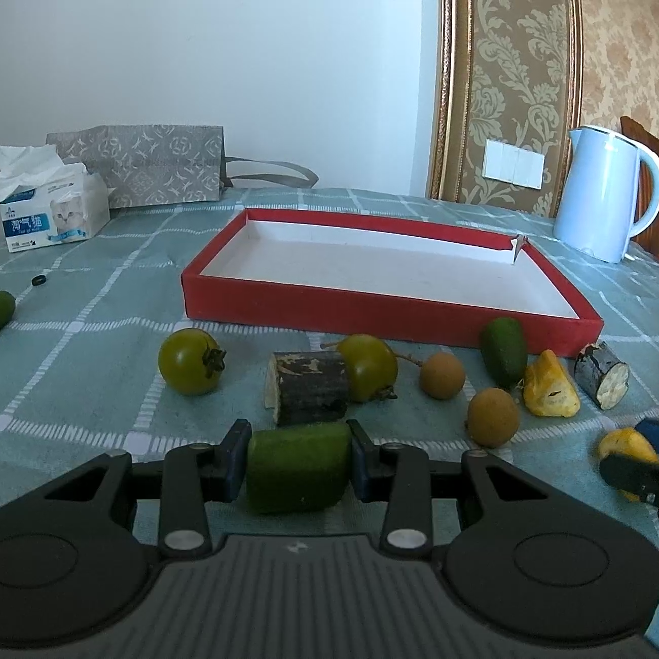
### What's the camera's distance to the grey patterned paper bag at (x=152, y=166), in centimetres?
Approximately 48.8 centimetres.

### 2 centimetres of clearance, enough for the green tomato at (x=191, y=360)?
no

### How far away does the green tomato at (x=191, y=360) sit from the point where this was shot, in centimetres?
It's roughly 18.2 centimetres from the lens.

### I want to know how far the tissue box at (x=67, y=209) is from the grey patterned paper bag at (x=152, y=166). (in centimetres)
Looks like 16.1 centimetres.

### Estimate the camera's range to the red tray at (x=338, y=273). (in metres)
0.330 metres, roughly.

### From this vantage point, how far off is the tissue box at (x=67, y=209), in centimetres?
37.7 centimetres, roughly.

